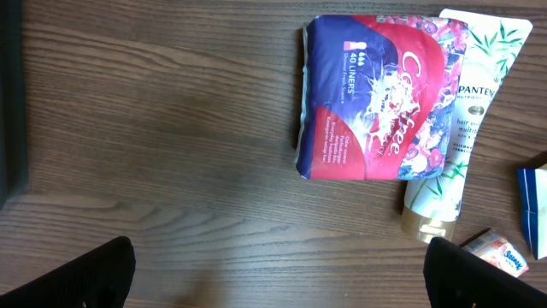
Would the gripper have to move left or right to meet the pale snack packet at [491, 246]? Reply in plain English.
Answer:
Relative to my fingers, the pale snack packet at [491, 246] is on my right.
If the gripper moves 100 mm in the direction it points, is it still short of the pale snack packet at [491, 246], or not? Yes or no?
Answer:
yes
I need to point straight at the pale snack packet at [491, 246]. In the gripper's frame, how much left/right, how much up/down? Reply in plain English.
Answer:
The in-plane displacement from the gripper axis to the pale snack packet at [491, 246] amounts to 239 mm to the right and 151 mm down.
